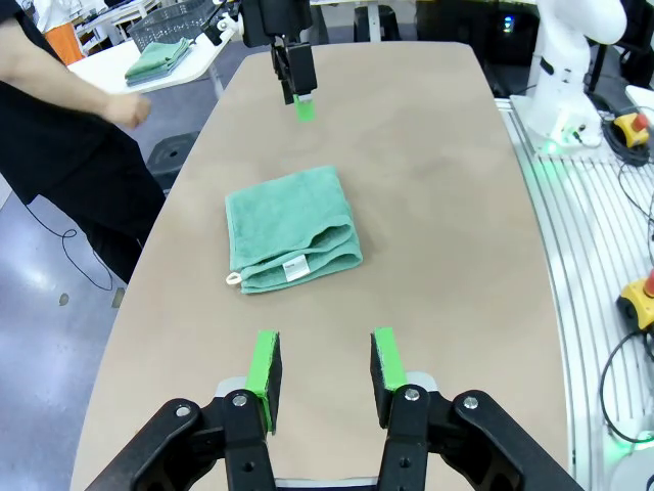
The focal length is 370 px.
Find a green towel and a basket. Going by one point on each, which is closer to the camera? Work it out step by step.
Green towel: pixel (289, 220), depth ≈ 51.5 cm
Basket: pixel (178, 20), depth ≈ 99.1 cm
Depths: 51.5 < 99.1
Closer: green towel
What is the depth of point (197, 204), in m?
0.589
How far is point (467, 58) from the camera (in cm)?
75.9
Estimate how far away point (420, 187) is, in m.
0.540
